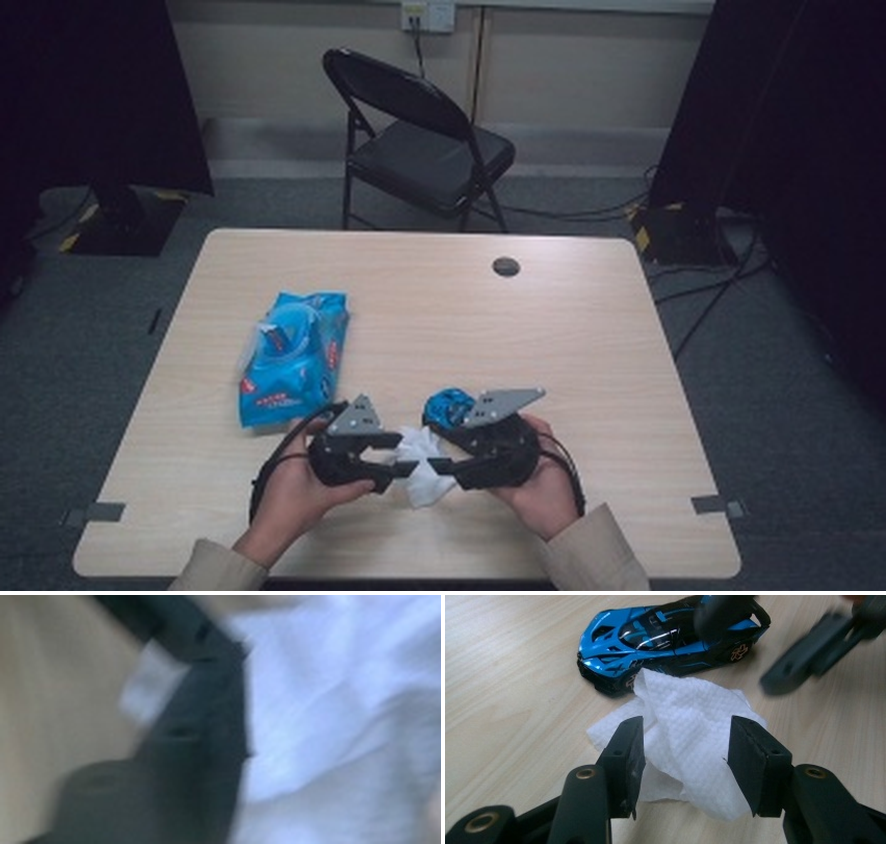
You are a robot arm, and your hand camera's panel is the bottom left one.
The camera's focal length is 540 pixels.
Q1. Answer this for the image: the spot at pixel column 365, row 781 closer to the camera than the spot at pixel column 121, row 668?
A1. Yes.

Q2. Answer this for the image: the spot at pixel column 225, row 763 closer to the camera than the tissue at column 353, row 680?
A2. Yes.

Q3. Answer this for the image: the spot at pixel column 225, row 813 closer to the camera than the spot at pixel column 13, row 774?
A3. Yes.

Q4. Answer this for the image: the spot at pixel column 218, row 770 closer to the camera than the spot at pixel column 427, row 763?
A4. Yes.

